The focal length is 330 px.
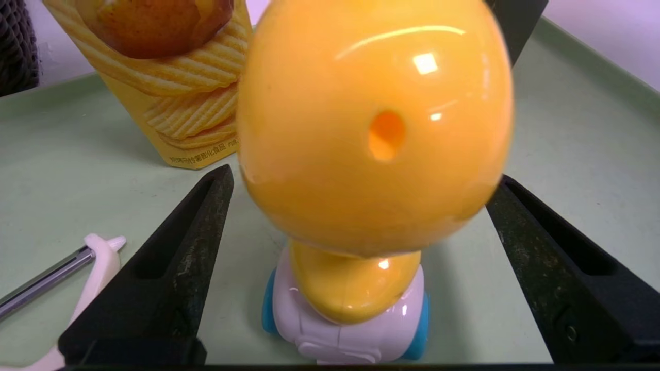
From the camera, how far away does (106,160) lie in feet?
0.579

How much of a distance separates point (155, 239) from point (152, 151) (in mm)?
113

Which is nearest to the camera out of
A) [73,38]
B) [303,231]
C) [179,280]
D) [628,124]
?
[303,231]

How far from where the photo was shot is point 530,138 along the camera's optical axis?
0.182 m

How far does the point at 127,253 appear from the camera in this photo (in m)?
0.148

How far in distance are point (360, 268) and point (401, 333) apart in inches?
1.12

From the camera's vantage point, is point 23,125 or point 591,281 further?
point 23,125

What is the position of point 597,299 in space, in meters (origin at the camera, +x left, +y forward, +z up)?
(-0.056, 0.068, -0.023)

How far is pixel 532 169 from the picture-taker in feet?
0.560

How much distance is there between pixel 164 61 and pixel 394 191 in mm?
109

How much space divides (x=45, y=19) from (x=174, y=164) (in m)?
0.201

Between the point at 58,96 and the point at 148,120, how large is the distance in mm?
102

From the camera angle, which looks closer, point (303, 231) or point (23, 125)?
point (303, 231)

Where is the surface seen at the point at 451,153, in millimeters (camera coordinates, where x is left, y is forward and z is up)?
(-17, 45, 5)

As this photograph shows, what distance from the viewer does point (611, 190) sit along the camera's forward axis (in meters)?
0.163

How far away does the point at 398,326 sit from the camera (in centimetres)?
9.9

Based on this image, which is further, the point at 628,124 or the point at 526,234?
the point at 628,124

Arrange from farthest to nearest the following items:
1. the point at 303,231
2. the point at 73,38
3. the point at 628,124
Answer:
1. the point at 628,124
2. the point at 73,38
3. the point at 303,231

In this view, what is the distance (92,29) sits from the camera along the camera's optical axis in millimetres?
103

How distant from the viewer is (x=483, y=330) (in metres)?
0.129

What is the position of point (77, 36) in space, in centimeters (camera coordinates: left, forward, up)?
(8.1, 10.6, 4.8)

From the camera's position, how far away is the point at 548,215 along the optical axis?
0.093m

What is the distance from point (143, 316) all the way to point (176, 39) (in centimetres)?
9.3
